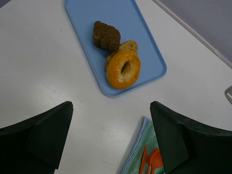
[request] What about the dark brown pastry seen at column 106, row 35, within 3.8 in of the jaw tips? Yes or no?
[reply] No
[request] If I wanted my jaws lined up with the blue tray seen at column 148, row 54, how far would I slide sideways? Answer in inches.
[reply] 4.0 right
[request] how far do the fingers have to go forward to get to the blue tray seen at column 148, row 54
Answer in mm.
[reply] 269
